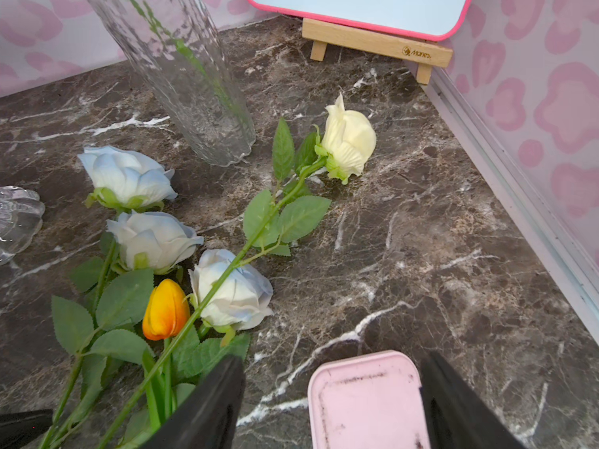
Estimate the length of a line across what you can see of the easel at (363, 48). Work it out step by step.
True size ≈ 19.0 cm
Edge pixels: (302, 35), (444, 67)
Apparent size = √((444 − 302)² + (67 − 35)²) = 146 px
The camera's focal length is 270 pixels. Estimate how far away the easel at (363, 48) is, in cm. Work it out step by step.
Distance from the camera = focal length × true size ÷ apparent size = 270 × 19.0 ÷ 146 = 35.1 cm
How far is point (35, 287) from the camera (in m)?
0.278
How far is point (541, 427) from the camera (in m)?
0.219
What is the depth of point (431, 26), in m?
0.329
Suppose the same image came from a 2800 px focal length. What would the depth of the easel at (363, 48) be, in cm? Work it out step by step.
Distance from the camera = focal length × true size ÷ apparent size = 2800 × 19.0 ÷ 146 = 364.4 cm
